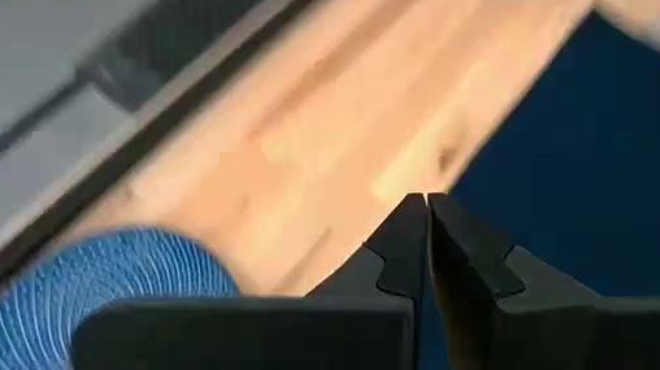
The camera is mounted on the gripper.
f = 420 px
If the camera wanted to lean toward the blue dish @ (144, 261), which way would it lean, right or left?
left
Is the horizontal gap from the blue dish @ (144, 261) to the right edge bigger than half the image width?
yes
